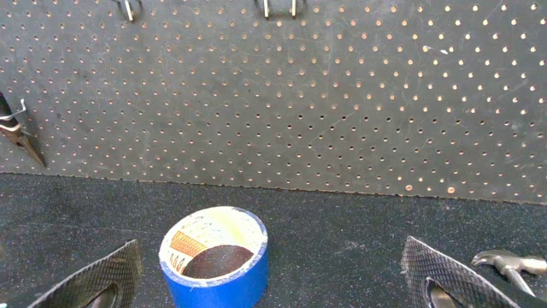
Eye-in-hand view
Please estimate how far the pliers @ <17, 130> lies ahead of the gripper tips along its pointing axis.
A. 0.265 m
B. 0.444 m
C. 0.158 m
A
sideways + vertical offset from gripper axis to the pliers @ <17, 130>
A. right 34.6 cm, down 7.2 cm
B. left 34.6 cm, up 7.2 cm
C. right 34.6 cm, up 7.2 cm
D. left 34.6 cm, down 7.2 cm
D
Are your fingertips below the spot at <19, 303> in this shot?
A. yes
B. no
B
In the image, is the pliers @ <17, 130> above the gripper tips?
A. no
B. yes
B
